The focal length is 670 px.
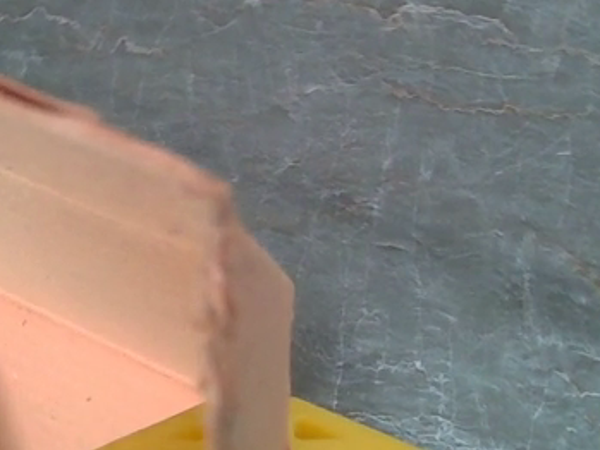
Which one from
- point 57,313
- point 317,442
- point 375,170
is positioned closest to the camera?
point 317,442

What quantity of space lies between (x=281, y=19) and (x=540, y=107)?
89 mm

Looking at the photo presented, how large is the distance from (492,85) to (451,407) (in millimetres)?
101

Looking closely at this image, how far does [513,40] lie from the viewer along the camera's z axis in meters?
0.22

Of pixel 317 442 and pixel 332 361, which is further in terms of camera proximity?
pixel 332 361

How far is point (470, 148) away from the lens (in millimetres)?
214

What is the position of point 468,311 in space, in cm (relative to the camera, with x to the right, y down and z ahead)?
(5.0, 2.5, 20.4)

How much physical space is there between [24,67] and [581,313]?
0.20 m

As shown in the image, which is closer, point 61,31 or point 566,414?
point 566,414

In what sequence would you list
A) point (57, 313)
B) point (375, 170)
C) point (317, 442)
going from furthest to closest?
point (375, 170) → point (57, 313) → point (317, 442)

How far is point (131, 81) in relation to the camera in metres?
0.22

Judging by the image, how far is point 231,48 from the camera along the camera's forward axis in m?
0.22

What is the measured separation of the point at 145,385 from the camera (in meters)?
0.20

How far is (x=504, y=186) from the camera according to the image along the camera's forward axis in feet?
0.69

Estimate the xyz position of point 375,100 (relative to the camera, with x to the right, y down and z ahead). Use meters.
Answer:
(0.024, -0.041, 0.218)

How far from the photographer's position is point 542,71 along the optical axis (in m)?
0.22

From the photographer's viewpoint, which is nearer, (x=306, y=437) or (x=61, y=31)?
(x=306, y=437)

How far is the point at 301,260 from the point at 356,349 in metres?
0.03

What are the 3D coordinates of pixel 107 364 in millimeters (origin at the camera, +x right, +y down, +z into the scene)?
(-57, 41, 200)

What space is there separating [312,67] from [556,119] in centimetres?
7.9

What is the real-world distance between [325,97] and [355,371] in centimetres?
8.7

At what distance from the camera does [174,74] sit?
222mm

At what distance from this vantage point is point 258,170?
214 mm
